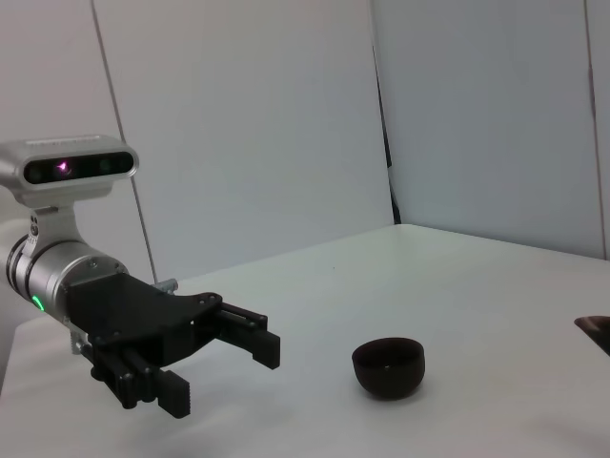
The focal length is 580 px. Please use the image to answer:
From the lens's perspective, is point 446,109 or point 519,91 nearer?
point 519,91

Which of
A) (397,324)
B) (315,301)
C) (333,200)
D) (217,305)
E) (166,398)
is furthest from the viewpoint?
(333,200)

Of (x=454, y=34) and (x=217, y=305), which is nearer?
(x=217, y=305)

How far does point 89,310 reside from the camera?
36.9 cm

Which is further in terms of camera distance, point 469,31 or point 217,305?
point 469,31

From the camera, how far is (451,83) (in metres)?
0.778

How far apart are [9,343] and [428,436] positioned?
24.54 inches

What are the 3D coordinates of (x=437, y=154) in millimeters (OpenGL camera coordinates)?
(183, 111, -845)

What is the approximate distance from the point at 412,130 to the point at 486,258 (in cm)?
26.7

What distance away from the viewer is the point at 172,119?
80.7cm

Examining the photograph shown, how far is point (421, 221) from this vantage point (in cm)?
93.0

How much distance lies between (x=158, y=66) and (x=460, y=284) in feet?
1.612

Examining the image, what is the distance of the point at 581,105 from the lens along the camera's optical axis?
1.987 ft

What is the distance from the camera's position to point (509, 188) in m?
0.730

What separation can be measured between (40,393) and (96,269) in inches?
7.46

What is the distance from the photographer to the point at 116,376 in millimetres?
318

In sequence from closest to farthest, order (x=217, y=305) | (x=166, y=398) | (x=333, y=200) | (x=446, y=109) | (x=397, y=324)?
(x=166, y=398), (x=217, y=305), (x=397, y=324), (x=446, y=109), (x=333, y=200)

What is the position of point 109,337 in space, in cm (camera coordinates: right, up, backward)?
(-11.8, -6.2, -33.8)

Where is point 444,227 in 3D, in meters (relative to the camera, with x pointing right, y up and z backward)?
(0.202, 0.004, -0.877)

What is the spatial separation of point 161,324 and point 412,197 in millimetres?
646

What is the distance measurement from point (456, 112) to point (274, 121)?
0.864 feet

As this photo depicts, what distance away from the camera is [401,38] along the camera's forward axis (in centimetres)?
84.9

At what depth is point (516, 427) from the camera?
355 mm
